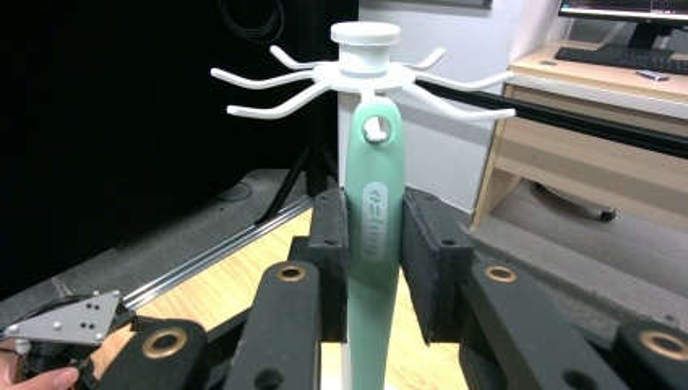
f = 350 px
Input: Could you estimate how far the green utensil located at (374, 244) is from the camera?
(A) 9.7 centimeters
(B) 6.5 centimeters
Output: A
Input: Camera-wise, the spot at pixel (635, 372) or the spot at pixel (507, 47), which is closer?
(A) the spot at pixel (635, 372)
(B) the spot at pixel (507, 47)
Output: A
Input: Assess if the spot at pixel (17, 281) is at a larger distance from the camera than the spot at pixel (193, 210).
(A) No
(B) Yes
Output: A
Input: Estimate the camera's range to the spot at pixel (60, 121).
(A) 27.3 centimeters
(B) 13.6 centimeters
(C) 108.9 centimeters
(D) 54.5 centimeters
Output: C
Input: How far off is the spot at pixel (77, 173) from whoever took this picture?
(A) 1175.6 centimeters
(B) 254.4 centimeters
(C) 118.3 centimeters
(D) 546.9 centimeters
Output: C
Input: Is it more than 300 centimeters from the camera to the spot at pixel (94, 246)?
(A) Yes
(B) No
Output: B
